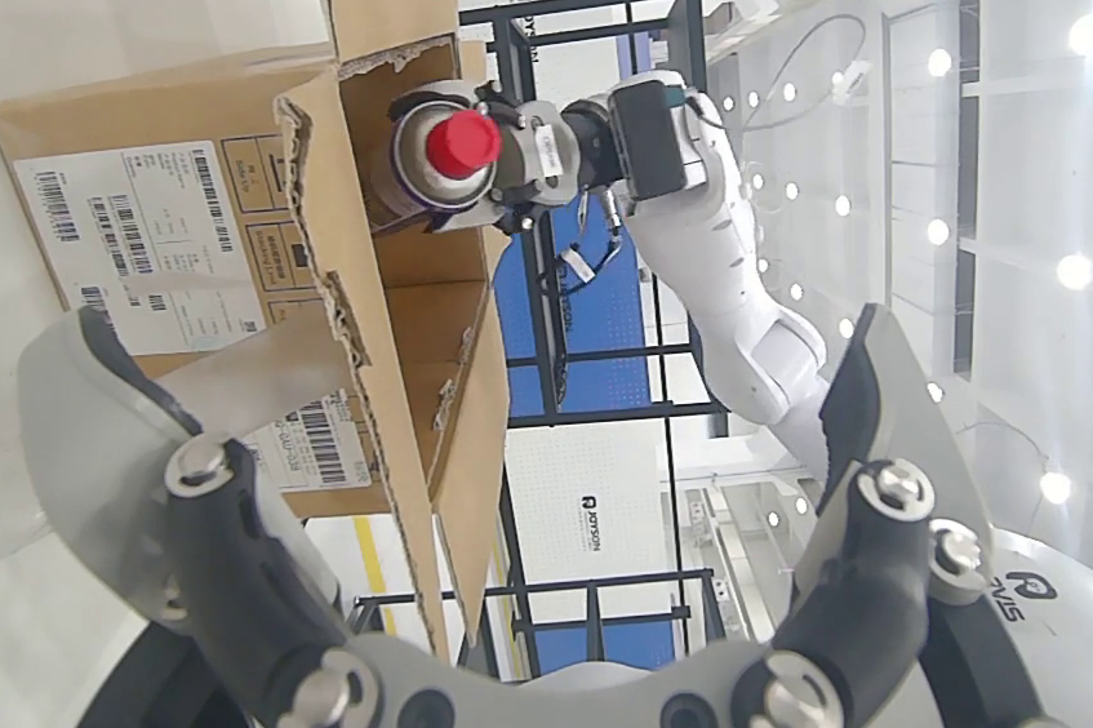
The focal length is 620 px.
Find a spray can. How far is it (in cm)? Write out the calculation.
Location: (439, 159)
Opposite edges: (419, 104), (443, 214)
Span in pixels = √((443 - 419)² + (214 - 104)²) = 113 px
Actual span ≈ 6.4 cm
Distance = focal length × actual span / span in pixels = 620 × 6.4 / 113 = 35.1 cm
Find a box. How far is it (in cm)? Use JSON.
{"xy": [192, 202], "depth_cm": 26.5}
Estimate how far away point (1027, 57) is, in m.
4.22
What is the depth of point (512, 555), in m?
3.72
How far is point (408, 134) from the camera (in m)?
0.36
